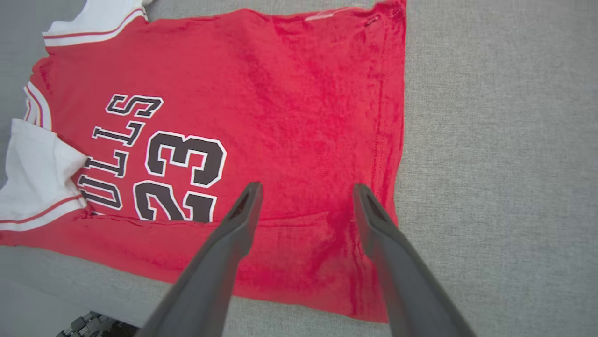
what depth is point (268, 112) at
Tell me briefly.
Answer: 201 mm, roughly.
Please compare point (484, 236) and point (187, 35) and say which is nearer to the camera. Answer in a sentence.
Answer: Point (484, 236) is nearer the lens.
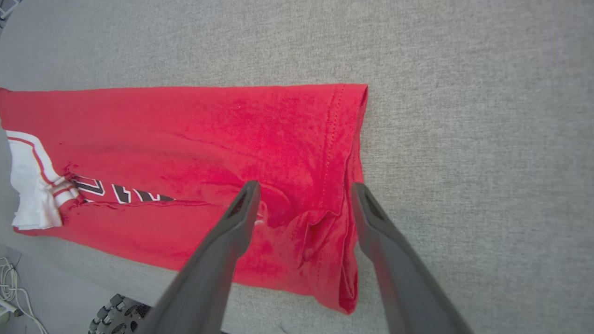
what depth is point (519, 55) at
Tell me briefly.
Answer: 119 mm, roughly.
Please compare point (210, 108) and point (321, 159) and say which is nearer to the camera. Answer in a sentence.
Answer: Point (321, 159) is nearer the lens.
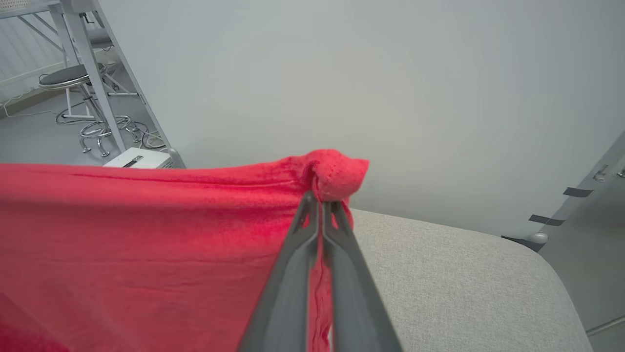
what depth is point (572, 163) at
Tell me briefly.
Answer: 433 mm, roughly.
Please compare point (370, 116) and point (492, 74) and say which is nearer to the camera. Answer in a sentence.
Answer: Point (492, 74) is nearer the lens.
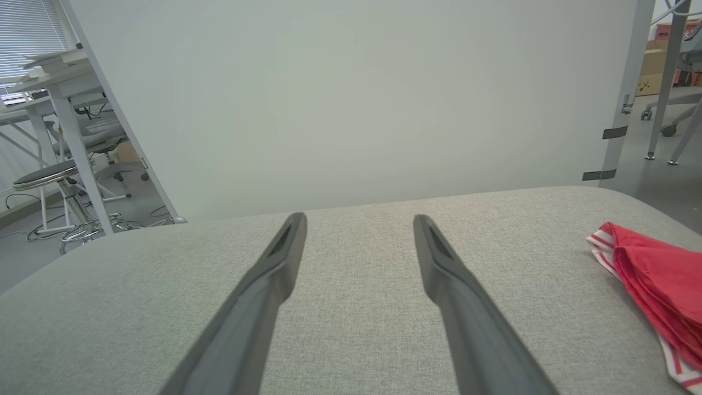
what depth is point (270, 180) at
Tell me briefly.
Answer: 748 mm, roughly.
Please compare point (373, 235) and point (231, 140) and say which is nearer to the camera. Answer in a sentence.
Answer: Point (373, 235) is nearer the lens.
